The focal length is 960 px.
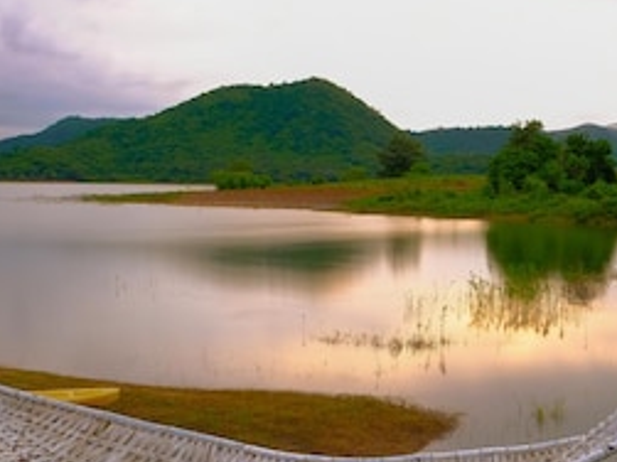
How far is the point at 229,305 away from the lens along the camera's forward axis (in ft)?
42.9

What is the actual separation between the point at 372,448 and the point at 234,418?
111cm

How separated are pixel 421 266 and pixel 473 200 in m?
15.7

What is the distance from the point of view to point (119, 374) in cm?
901

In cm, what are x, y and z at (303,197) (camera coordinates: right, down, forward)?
(-15, -146, 4343)

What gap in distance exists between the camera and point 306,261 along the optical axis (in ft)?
60.3

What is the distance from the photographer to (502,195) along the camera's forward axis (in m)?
31.0

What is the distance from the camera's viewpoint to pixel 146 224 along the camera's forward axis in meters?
31.0

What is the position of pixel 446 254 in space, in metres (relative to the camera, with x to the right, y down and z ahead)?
(2.73, 0.46, 18.86)

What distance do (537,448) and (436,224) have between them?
1018 inches

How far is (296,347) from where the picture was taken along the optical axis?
32.6ft

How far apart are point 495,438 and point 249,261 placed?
12398 millimetres

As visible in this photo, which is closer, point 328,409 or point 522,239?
point 328,409

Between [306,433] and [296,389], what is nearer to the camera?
[306,433]

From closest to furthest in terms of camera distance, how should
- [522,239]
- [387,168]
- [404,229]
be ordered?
[522,239]
[404,229]
[387,168]

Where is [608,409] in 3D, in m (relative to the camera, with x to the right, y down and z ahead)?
(2.28, 1.35, 7.04)

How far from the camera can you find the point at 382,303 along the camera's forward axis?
12.7 m

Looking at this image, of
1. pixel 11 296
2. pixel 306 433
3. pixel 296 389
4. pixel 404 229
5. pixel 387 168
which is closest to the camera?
pixel 306 433

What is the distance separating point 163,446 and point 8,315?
10.9 metres

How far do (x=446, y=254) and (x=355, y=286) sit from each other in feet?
15.6

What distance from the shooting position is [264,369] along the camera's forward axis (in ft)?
29.3

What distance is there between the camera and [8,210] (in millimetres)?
42236

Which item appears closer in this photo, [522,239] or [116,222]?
[522,239]
